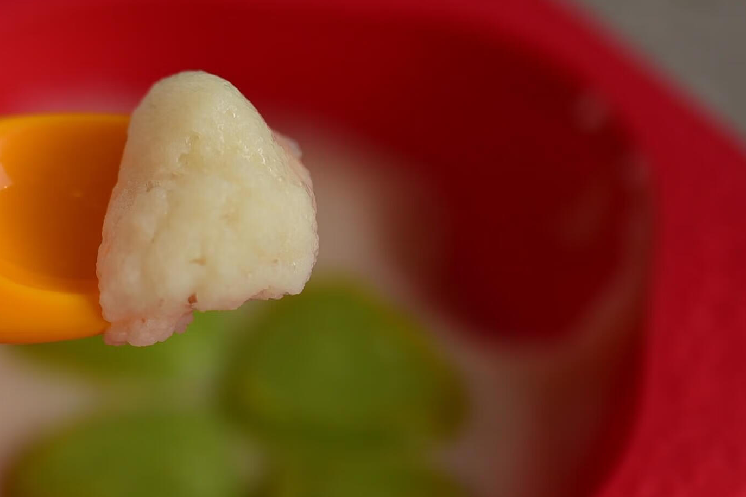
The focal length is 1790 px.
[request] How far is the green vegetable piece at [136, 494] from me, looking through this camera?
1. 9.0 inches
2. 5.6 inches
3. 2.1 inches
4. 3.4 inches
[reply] 1
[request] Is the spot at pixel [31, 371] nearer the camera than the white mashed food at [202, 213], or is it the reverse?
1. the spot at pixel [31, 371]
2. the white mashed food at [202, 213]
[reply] 2
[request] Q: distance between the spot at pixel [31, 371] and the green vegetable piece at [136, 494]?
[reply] 1.1 inches
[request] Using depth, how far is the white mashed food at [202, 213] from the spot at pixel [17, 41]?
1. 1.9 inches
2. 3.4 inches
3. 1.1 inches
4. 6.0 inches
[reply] 2
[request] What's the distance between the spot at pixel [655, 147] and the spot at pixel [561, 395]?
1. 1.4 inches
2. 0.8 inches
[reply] 1
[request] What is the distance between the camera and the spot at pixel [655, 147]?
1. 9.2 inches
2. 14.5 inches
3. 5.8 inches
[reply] 1
